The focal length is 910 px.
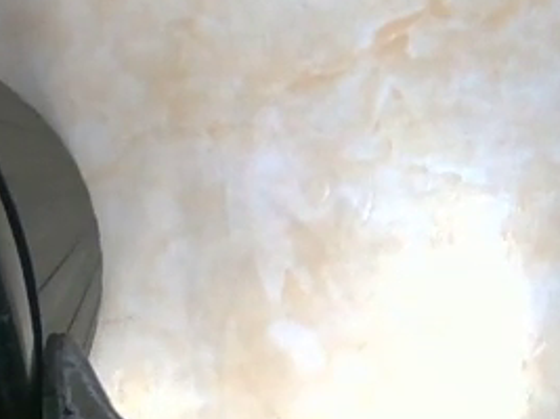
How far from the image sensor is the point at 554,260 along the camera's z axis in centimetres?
38.2

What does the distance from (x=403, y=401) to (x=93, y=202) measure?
14.8cm

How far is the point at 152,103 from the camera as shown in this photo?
374mm

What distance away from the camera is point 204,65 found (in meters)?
0.37

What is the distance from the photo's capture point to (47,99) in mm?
372

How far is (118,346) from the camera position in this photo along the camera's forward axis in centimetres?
37.8

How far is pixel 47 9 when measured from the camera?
1.211ft

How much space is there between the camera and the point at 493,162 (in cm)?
37.9

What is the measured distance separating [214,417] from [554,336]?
135mm

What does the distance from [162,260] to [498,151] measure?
0.14 meters

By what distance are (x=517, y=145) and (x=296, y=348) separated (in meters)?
0.12

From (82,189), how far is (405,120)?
0.13 meters

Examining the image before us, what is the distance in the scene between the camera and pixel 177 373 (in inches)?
15.01

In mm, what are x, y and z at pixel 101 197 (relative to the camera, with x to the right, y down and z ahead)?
(-75, -5, 375)

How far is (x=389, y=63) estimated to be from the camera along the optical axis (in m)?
0.38

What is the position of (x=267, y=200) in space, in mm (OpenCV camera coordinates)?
(-7, -4, 378)

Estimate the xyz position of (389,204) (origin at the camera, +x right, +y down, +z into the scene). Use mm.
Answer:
(40, -2, 379)
